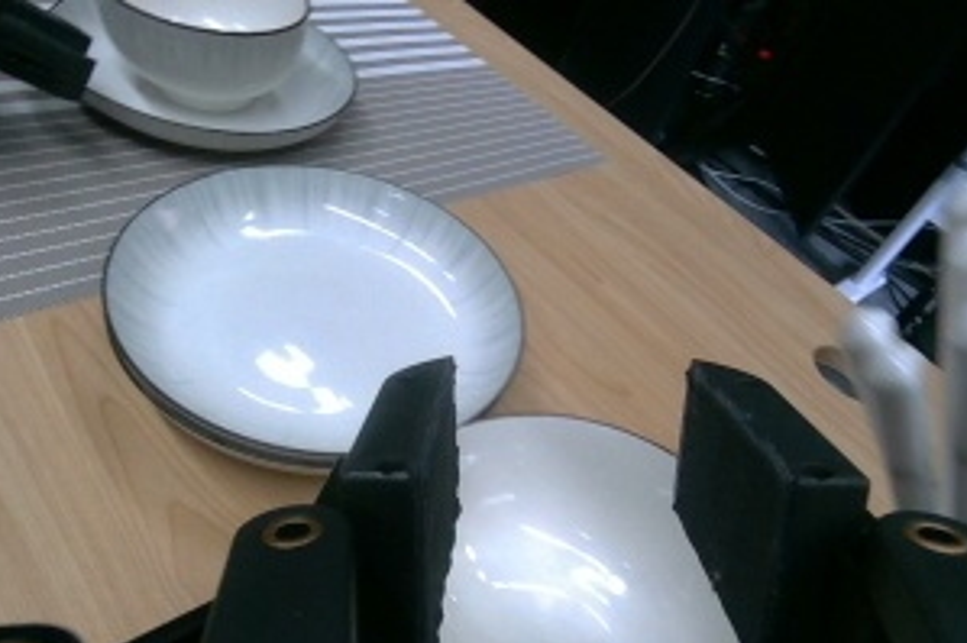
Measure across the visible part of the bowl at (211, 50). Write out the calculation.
True span ≈ 9.3 cm
Opposite edges: (121, 56), (295, 56)
Span in the image = 295 - 121 = 174 px
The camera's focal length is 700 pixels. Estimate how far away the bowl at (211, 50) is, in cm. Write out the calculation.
Distance from the camera = focal length × true span / span in the image = 700 × 9.3 / 174 = 37.4 cm
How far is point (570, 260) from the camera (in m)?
0.451
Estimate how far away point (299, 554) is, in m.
0.065
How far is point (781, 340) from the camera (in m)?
0.462
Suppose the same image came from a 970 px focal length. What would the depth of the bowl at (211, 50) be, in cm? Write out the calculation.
Distance from the camera = focal length × true span / span in the image = 970 × 9.3 / 174 = 51.8 cm
